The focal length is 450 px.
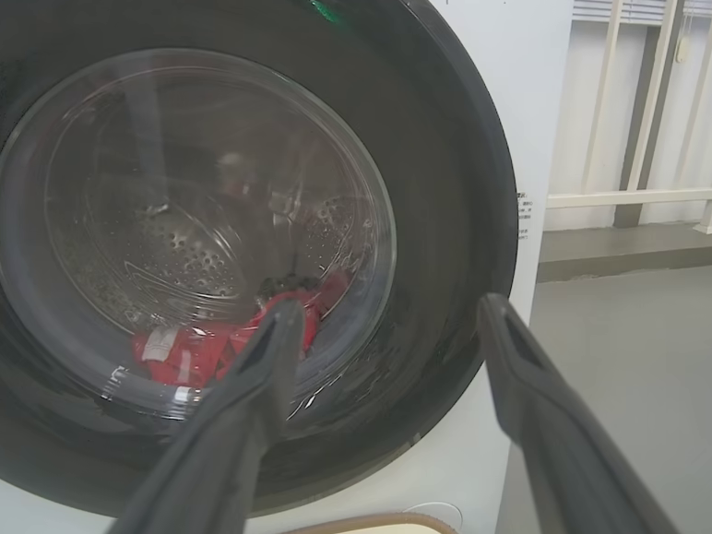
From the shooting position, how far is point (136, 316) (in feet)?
1.513

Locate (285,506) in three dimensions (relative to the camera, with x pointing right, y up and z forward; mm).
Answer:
(-63, -218, 427)

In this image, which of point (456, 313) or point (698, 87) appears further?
point (698, 87)

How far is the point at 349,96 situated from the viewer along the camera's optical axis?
1.016 ft

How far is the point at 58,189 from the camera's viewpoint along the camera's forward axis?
37.7 cm

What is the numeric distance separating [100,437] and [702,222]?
74.13 inches

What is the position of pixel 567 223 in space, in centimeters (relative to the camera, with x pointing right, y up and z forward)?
(76.2, 15.4, 154.9)

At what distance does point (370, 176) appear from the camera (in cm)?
37.5

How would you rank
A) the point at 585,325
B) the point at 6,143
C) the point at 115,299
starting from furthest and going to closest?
the point at 585,325 > the point at 115,299 > the point at 6,143

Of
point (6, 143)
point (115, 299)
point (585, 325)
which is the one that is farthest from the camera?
point (585, 325)

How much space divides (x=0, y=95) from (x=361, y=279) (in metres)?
0.302

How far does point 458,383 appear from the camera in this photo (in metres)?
0.400

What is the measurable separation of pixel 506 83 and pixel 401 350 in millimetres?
242

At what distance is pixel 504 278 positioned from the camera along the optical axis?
0.365 metres

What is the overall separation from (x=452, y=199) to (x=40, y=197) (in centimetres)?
33.0

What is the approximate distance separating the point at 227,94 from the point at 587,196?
4.660ft

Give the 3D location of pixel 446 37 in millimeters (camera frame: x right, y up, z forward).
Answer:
(59, 149, 277)

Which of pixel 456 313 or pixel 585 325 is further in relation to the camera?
pixel 585 325

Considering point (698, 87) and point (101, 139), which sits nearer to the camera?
point (101, 139)

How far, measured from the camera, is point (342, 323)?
450 mm

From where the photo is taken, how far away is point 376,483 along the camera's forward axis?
19.74 inches

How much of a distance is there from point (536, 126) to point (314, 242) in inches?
9.11

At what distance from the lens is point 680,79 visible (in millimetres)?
1315
